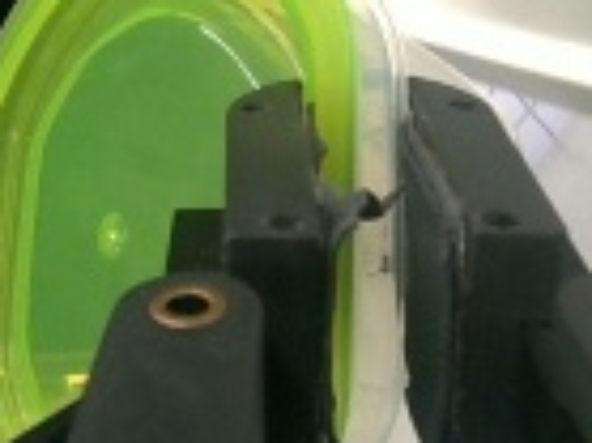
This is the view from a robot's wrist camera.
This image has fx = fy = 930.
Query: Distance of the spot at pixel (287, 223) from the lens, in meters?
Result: That's 0.082 meters.
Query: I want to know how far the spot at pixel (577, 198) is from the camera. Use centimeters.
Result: About 43.6 centimeters.
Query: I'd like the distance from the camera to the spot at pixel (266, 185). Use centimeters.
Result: The camera is 8.8 centimeters from the spot at pixel (266, 185).
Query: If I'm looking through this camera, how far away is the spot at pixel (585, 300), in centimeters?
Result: It's roughly 7.3 centimeters from the lens.
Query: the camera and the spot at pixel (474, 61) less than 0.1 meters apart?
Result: no
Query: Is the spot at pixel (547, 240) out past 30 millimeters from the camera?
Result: yes
